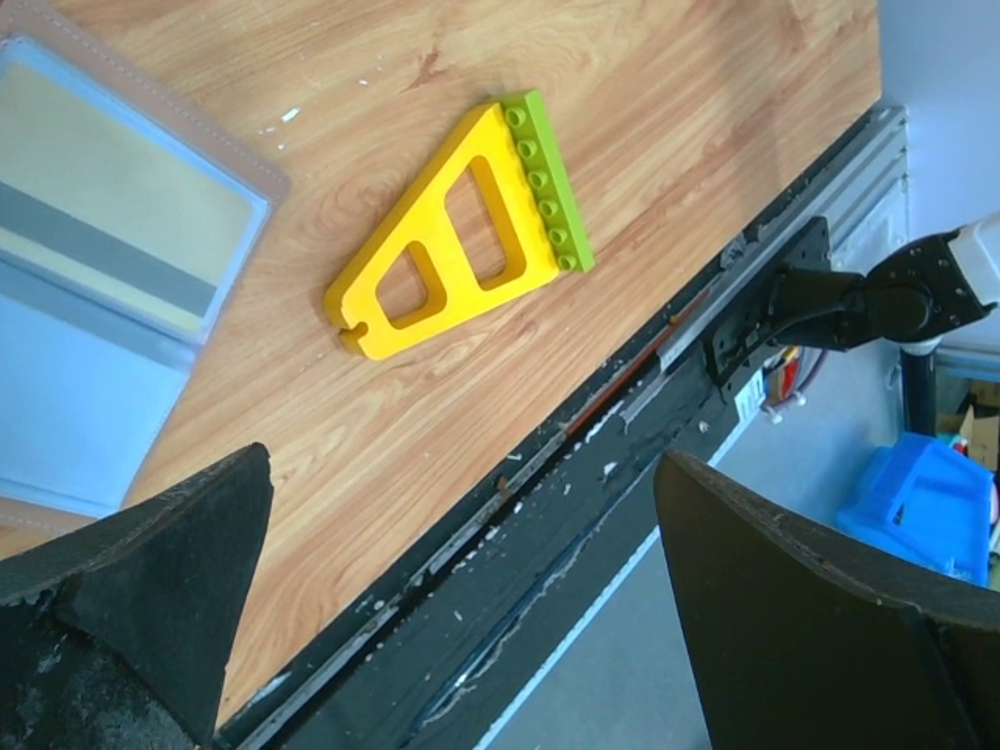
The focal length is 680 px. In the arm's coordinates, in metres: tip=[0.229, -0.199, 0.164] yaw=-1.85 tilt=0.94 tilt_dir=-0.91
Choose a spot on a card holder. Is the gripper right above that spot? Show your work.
Card holder: pixel (2, 339)
Spot straight below the gripper: (213, 366)
Error right in the image ≈ -0.070 m
Error up in the image ≈ 0.016 m
Image right, in the arm's axes = (cos(yaw), sin(yaw)) = (cos(-1.85), sin(-1.85)) = (-0.276, -0.961)
Image up, in the arm's axes = (-sin(yaw), cos(yaw)) = (0.961, -0.276)
Move = error right · image right + error up · image up = -0.070 · (-0.276, -0.961) + 0.016 · (0.961, -0.276) = (0.035, 0.063) m
New position = tip + move = (0.229, -0.199) + (0.035, 0.063) = (0.264, -0.136) m
Distance to move = √(0.035² + 0.063²) = 0.072 m
Lined up (within 0.02 m)? 0.072 ≥ 0.02, so no
